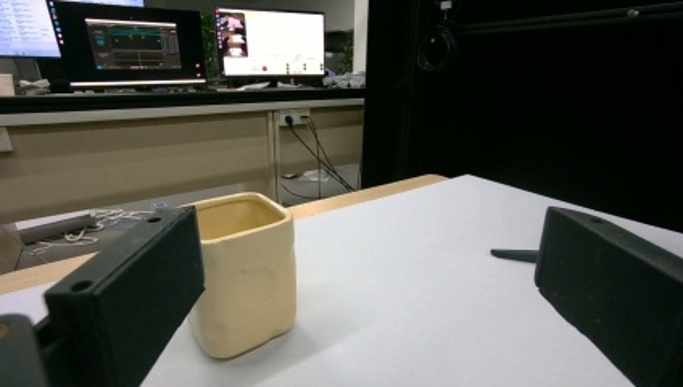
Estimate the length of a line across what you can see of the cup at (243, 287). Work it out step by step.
True span ~ 13.2 cm
Edge pixels: (243, 194), (243, 353)
Apparent span = 353 - 194 = 159 px
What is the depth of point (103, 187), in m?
1.401
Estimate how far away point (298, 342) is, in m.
0.289
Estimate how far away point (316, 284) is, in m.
0.369
